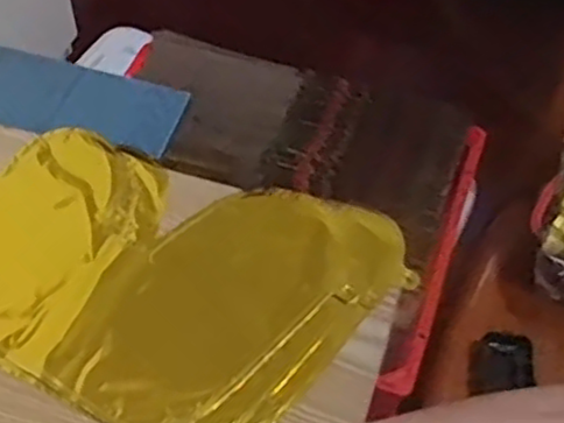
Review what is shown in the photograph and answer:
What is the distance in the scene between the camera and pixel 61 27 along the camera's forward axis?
169.5 cm

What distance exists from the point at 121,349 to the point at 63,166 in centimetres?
16.5

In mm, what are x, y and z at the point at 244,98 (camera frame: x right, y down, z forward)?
(-48, -141, 1011)

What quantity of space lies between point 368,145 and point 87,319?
1.682ft

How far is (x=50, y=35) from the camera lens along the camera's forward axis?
5.563ft

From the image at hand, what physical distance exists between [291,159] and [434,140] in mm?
178

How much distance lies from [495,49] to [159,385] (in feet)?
5.42

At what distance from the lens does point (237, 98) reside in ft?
3.31

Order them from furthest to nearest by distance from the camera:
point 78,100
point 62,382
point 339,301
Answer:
point 78,100, point 339,301, point 62,382

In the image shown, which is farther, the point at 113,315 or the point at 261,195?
the point at 261,195

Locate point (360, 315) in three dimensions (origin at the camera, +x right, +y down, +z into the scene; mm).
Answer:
(54, 72, 574)

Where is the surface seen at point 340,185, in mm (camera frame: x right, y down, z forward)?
(66, -29, 943)

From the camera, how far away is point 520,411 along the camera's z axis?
0.49 m

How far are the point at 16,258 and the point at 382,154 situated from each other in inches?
20.42

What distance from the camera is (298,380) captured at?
0.54 metres

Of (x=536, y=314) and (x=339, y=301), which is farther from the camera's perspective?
(x=536, y=314)

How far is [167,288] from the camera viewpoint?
1.887 feet

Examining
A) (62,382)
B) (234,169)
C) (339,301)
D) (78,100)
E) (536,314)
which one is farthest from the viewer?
(536,314)

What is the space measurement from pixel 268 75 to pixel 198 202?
45.2 centimetres

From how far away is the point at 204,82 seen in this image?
101.0 cm

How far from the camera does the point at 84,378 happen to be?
524mm

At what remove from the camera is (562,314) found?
991mm

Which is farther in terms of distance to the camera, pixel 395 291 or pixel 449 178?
pixel 449 178
